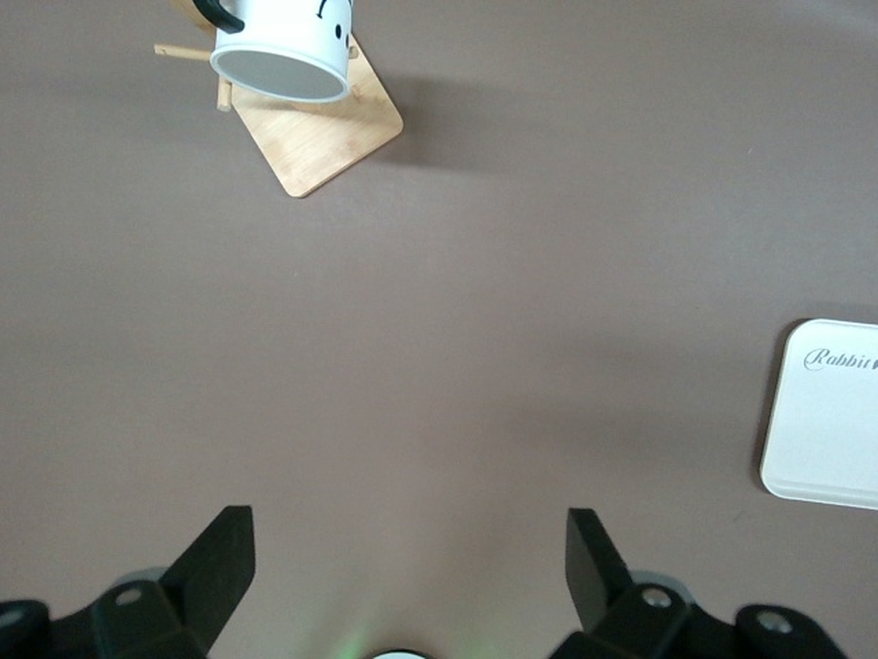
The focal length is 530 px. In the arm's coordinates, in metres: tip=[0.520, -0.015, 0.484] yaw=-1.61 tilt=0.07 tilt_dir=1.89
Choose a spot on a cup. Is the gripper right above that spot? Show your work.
Cup: pixel (281, 43)
Spot straight below the gripper: (462, 340)
Error right in the image ≈ -0.098 m
Error up in the image ≈ 0.222 m
Image right, in the arm's axes = (cos(yaw), sin(yaw)) = (cos(-1.61), sin(-1.61)) = (-0.039, -0.999)
Image up, in the arm's axes = (-sin(yaw), cos(yaw)) = (0.999, -0.039)
Move = error right × image right + error up × image up = -0.098 × (-0.039, -0.999) + 0.222 × (0.999, -0.039) = (0.226, 0.089) m
Goal = tip + move = (0.520, -0.015) + (0.226, 0.089) = (0.746, 0.074) m
Length of the move = √(0.226² + 0.089²) = 0.243 m
Lined up (within 0.02 m)? 0.243 ≥ 0.02, so no
